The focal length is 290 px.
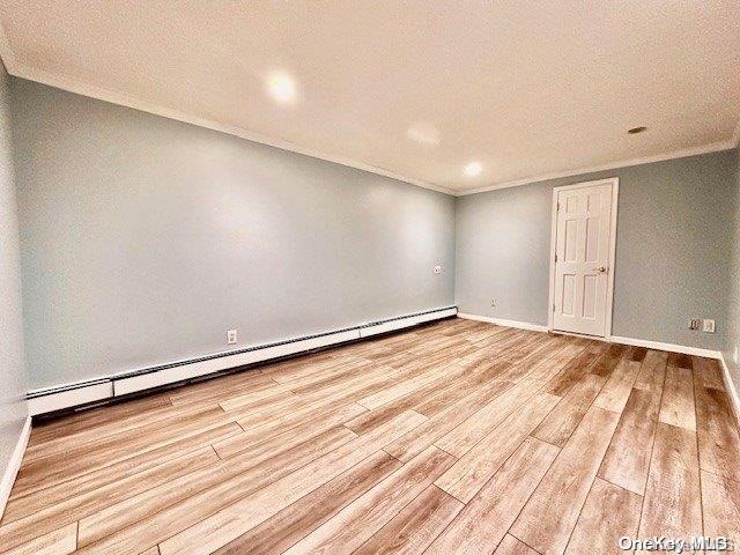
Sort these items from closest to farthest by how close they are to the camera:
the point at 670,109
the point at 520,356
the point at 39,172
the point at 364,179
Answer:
1. the point at 39,172
2. the point at 670,109
3. the point at 520,356
4. the point at 364,179

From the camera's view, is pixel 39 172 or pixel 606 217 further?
pixel 606 217

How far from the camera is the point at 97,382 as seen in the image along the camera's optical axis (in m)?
2.10

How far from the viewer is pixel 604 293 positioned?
149 inches

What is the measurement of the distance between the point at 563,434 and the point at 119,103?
3862 millimetres

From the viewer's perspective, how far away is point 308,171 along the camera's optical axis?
129 inches

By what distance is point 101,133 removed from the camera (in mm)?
2117

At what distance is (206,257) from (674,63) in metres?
3.62

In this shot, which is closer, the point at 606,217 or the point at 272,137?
the point at 272,137

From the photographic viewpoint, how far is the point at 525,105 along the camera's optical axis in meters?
2.30

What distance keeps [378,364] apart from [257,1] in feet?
9.25

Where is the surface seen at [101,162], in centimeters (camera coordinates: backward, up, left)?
(-212, 85, 198)

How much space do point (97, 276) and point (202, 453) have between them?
1.54 meters

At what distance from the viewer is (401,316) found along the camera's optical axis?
442 cm

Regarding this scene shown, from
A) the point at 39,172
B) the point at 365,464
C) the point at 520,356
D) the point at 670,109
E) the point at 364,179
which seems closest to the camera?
the point at 365,464

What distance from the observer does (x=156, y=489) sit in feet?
4.46

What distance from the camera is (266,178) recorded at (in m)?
2.95

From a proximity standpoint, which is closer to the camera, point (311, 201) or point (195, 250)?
point (195, 250)

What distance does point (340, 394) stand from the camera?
2.32 m

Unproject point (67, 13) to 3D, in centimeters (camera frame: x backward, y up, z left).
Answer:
(-146, 134, 153)

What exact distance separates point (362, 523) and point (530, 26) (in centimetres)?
249

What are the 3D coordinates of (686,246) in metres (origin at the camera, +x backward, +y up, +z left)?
(-3.23, 0.34, -3.55)

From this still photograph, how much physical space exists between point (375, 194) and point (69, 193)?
2.98 m
